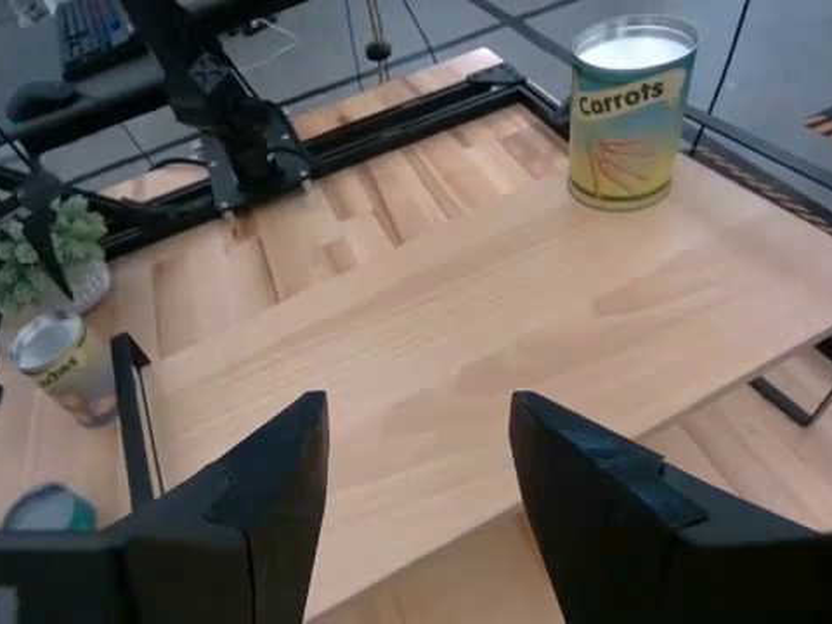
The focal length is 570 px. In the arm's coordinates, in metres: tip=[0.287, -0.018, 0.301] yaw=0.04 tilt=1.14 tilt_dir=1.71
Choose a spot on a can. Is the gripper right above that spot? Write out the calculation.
Can: at (638, 49)
Going straight down, the gripper lands: below the picture
Offset right in the picture ~ 0.130 m
Offset up in the picture ~ 0.268 m
Picture right, in the arm's axes = (cos(yaw), sin(yaw)) = (cos(0.04), sin(0.04)) = (0.999, 0.040)
Picture up, in the arm's axes = (-sin(yaw), cos(yaw)) = (-0.040, 0.999)
Move = offset right * picture right + offset up * picture up = 0.130 * (0.999, 0.040) + 0.268 * (-0.040, 0.999) = (0.119, 0.273) m
Goal = tip + move = (0.287, -0.018) + (0.119, 0.273) = (0.406, 0.255) m
Length of the move = sqrt(0.119**2 + 0.273**2) = 0.298 m
Lined up (within 0.02 m)? 0.298 >= 0.02, so no
